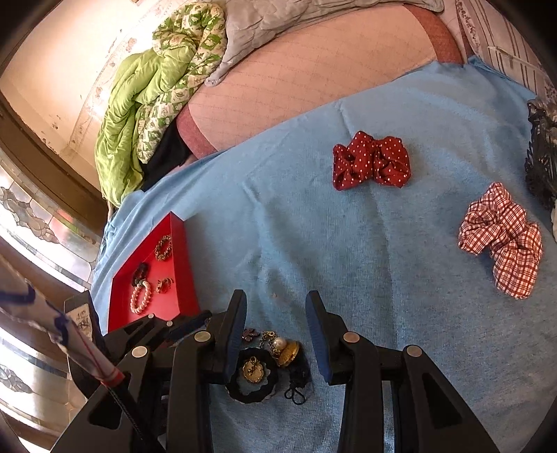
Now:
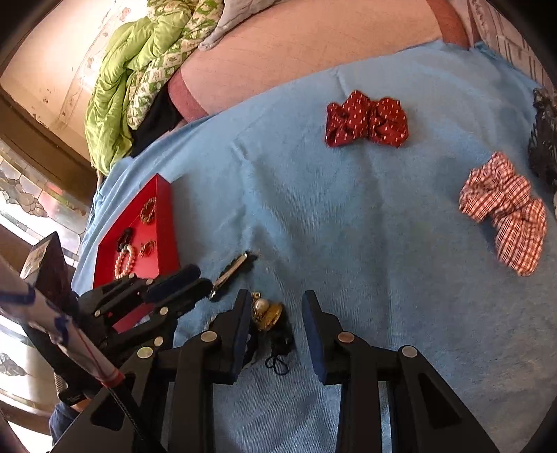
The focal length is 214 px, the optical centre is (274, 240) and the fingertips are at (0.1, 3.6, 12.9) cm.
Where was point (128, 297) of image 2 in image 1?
[152, 339]
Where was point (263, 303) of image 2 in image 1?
[281, 341]
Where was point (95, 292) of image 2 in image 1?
[119, 333]
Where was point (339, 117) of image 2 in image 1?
[345, 160]
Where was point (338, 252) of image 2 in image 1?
[349, 292]
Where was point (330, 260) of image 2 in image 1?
[342, 300]
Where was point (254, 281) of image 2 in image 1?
[271, 321]
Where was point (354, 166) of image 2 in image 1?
[361, 208]
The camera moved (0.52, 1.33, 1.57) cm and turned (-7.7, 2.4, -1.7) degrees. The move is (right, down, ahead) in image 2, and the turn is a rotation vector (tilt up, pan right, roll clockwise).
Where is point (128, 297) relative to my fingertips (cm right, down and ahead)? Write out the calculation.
In image 1: (152, 339)
Lens distortion: too large to triangulate
Estimated depth ≈ 15.4 cm
Right of the camera ≈ -13.1 cm
Down from the camera ≈ 5.1 cm
From the fingertips = (right, down, depth) - fingertips = (-13.1, 5.1, 15.4) - (0.1, 3.6, 12.9) = (-13.2, 1.5, 2.5) cm
Would the fingertips close on that exact spot? no
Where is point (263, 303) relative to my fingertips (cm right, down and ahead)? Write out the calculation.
In image 1: (281, 341)
Lens distortion: small
Without the rotation = (281, 341) rotated by (7.7, -2.4, 1.7) degrees = (269, 308)
Shift in x = 269 - 263 = 6 px, too small to triangulate
Estimated depth ≈ 16.4 cm
Right of the camera ≈ -0.9 cm
Down from the camera ≈ 5.0 cm
From the fingertips = (right, down, depth) - fingertips = (-0.9, 5.0, 16.4) - (0.1, 3.6, 12.9) = (-1.0, 1.4, 3.5) cm
Would the fingertips close on that exact spot? no
